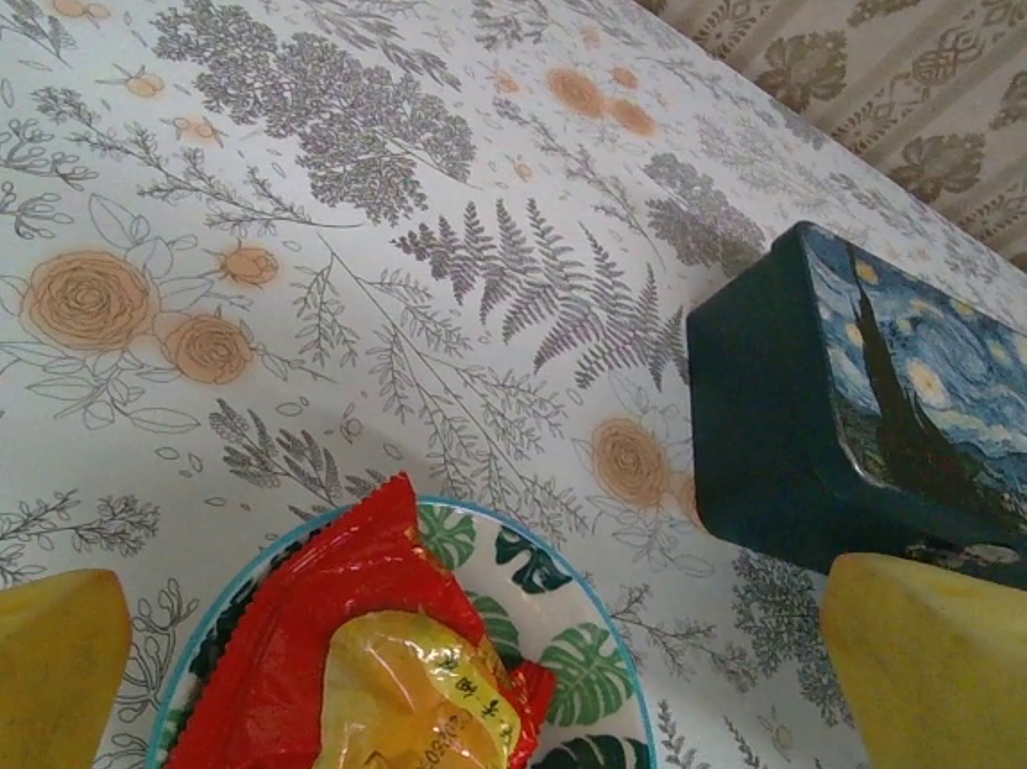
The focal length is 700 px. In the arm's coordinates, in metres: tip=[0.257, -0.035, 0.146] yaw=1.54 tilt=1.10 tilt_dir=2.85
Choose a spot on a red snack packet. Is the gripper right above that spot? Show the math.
Red snack packet: at (351, 628)
Where the gripper would land: (311, 679)
Error right in the picture ~ 0.012 m
Error up in the picture ~ 0.013 m
Picture right, in the arm's axes = (cos(yaw), sin(yaw)) = (cos(1.54), sin(1.54)) = (0.031, 1.000)
Picture up, in the arm's axes = (-sin(yaw), cos(yaw)) = (-1.000, 0.031)
Move = error right * picture right + error up * picture up = 0.012 * (0.031, 1.000) + 0.013 * (-1.000, 0.031) = (-0.013, 0.012) m
Goal = tip + move = (0.257, -0.035) + (-0.013, 0.012) = (0.244, -0.023) m
Length of the move = sqrt((-0.013)**2 + 0.012**2) = 0.018 m
Lined up (within 0.02 m)? 0.018 < 0.02, so yes
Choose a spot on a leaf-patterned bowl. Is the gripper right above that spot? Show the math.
Leaf-patterned bowl: at (577, 664)
Where the gripper would land: (311, 679)
Error right in the picture ~ 0.077 m
Error up in the picture ~ 0.008 m
Picture right, in the arm's axes = (cos(yaw), sin(yaw)) = (cos(1.54), sin(1.54)) = (0.031, 1.000)
Picture up, in the arm's axes = (-sin(yaw), cos(yaw)) = (-1.000, 0.031)
Move = error right * picture right + error up * picture up = 0.077 * (0.031, 1.000) + 0.008 * (-1.000, 0.031) = (-0.006, 0.077) m
Goal = tip + move = (0.257, -0.035) + (-0.006, 0.077) = (0.251, 0.042) m
Length of the move = sqrt((-0.006)**2 + 0.077**2) = 0.077 m
Lined up (within 0.02 m)? 0.077 >= 0.02, so no
